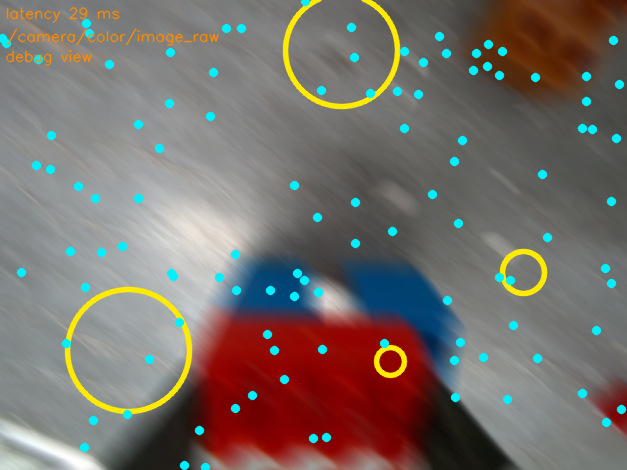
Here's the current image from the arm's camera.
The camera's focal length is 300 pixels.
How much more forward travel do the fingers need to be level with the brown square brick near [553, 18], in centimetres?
4.6cm

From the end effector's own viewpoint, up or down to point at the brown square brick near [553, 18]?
up

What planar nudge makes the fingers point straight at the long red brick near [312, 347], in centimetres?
0.1cm to the left and 1.9cm up

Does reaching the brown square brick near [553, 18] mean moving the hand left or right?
right

